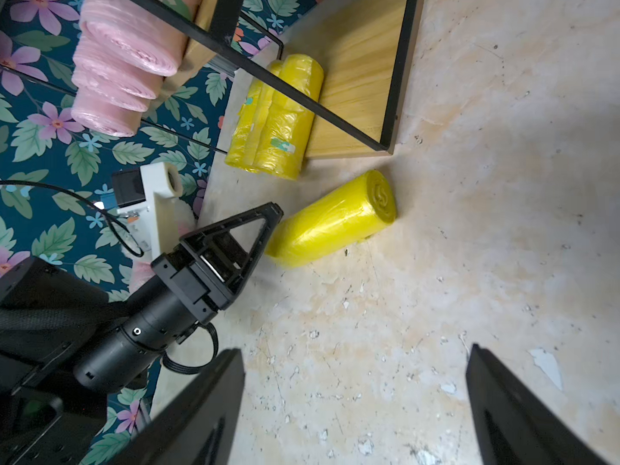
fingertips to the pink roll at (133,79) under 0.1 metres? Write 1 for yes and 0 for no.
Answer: 0
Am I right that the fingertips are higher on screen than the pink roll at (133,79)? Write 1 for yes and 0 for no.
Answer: 0
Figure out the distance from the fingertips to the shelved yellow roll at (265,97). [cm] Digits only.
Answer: 33.7
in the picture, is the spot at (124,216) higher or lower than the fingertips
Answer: higher
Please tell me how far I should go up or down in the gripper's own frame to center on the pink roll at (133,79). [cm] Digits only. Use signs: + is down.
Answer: -6.7
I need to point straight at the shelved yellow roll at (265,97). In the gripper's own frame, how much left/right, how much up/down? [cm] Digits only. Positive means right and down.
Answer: [-10.6, -3.3]
